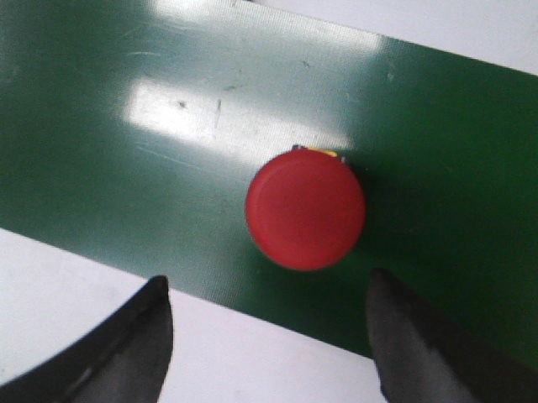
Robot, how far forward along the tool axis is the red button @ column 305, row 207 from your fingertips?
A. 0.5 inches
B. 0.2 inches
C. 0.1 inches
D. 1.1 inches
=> D
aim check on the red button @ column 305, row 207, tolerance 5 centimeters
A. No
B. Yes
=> B
